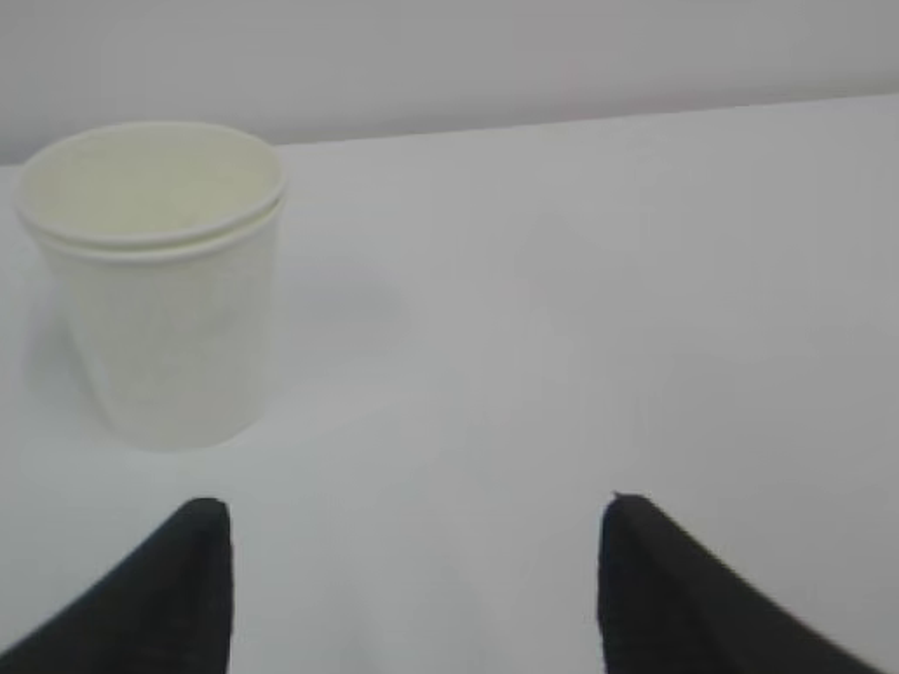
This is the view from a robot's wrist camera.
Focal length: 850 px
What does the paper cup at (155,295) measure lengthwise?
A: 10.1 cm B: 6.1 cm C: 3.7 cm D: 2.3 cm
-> A: 10.1 cm
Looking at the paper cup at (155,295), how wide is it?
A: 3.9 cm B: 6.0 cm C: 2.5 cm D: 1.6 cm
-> B: 6.0 cm
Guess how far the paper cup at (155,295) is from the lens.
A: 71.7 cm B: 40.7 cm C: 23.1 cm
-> C: 23.1 cm
